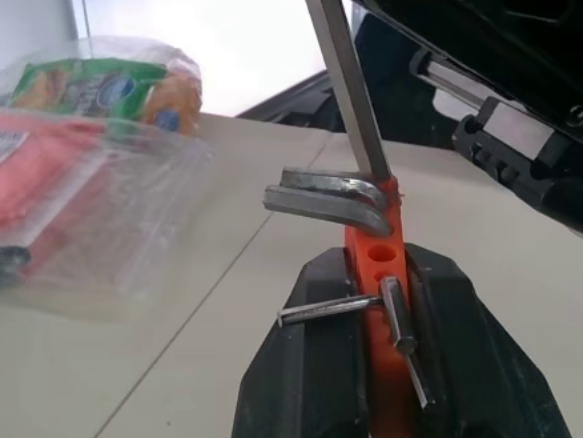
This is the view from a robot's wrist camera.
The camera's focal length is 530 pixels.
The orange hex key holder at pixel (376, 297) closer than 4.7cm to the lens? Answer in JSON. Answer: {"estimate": false}
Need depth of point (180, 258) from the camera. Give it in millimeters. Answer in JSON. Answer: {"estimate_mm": 435}
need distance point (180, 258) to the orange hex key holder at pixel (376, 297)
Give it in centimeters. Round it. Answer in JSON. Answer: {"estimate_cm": 38}
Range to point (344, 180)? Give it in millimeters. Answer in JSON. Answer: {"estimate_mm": 82}
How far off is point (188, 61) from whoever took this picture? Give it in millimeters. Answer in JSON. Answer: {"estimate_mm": 741}
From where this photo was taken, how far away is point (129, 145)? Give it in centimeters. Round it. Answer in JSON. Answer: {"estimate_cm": 52}
